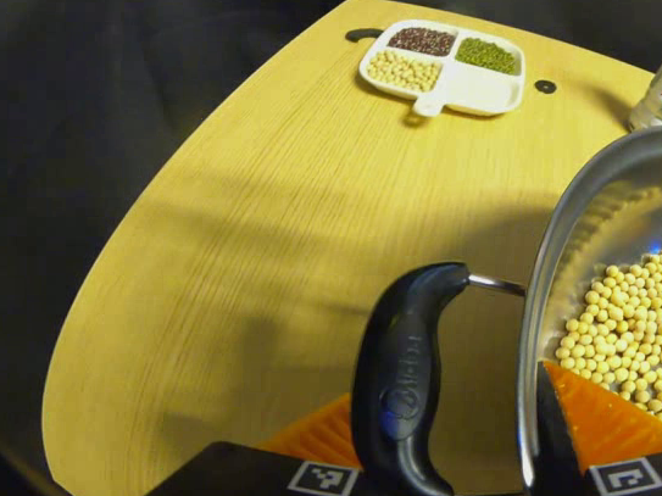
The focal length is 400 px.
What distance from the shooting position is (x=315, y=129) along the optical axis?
30.4 centimetres

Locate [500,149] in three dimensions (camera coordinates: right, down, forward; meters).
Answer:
(0.137, -0.093, 0.289)

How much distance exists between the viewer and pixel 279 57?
36.3cm

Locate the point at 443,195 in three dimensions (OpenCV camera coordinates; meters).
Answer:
(0.079, -0.042, 0.265)

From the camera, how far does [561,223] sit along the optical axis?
114mm

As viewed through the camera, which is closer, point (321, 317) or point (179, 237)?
point (321, 317)

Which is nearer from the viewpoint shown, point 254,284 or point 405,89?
point 254,284

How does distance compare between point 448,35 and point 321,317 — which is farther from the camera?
point 448,35

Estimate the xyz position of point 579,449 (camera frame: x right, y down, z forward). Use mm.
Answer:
(54, 61, 71)

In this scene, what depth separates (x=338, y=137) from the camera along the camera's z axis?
29.8cm

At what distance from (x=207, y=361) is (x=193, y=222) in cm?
10.3

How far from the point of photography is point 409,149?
0.951ft

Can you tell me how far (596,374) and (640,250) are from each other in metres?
0.10

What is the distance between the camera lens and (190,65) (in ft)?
2.02

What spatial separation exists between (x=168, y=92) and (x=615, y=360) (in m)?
0.78

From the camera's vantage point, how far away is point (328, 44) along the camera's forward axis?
38.0 centimetres

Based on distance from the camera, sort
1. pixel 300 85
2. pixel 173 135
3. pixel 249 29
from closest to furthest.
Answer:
pixel 300 85, pixel 249 29, pixel 173 135

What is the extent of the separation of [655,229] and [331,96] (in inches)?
11.34

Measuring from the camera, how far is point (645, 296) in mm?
165

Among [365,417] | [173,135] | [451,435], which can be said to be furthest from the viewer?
[173,135]

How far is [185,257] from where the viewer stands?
24.2 centimetres

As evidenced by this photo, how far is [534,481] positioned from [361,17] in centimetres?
53.0

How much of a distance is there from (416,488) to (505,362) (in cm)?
14.7
